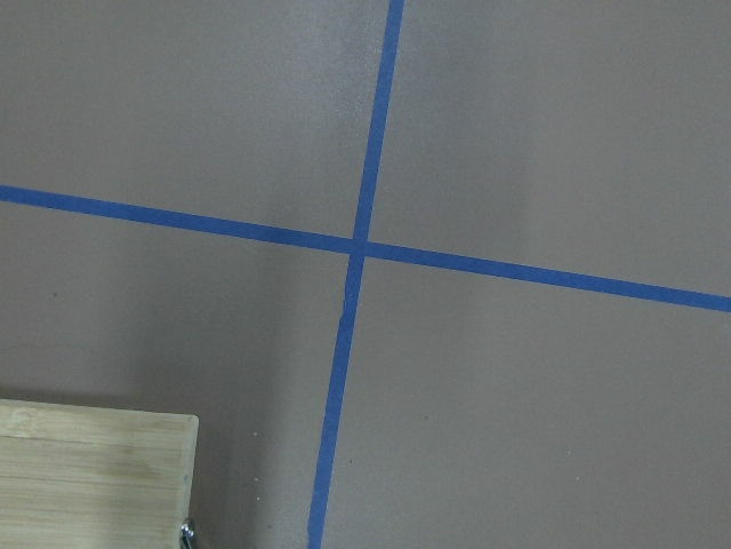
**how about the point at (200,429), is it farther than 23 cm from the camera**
Yes.

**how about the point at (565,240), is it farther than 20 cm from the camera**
Yes.

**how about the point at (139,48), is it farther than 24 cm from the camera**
Yes.

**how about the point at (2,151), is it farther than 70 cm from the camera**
No.

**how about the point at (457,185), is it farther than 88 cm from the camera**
No.

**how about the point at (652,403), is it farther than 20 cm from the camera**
Yes.

